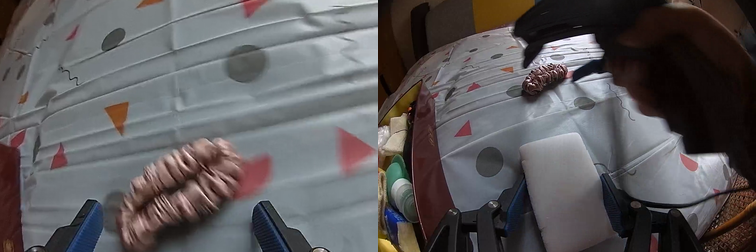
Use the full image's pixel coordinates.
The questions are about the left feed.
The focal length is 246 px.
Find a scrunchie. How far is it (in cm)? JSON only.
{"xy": [182, 190], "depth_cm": 13.0}
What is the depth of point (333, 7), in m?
0.134
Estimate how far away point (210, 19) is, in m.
0.183
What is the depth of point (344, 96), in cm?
11.7
